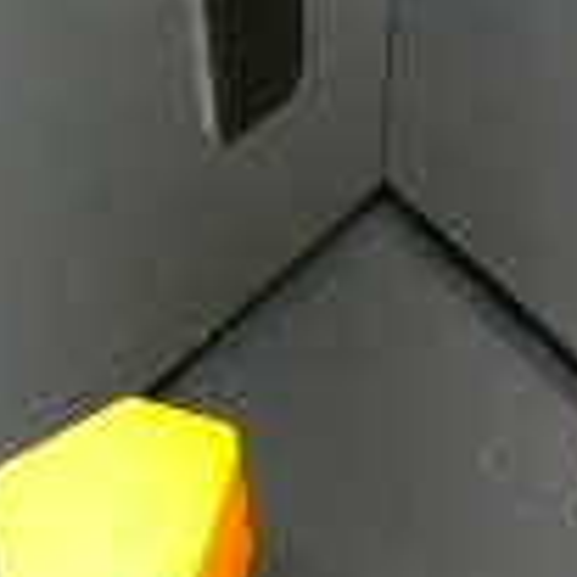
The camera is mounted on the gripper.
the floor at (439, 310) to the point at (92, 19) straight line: 16.4 cm
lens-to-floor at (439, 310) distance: 38.1 cm
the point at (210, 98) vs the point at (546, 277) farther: the point at (546, 277)
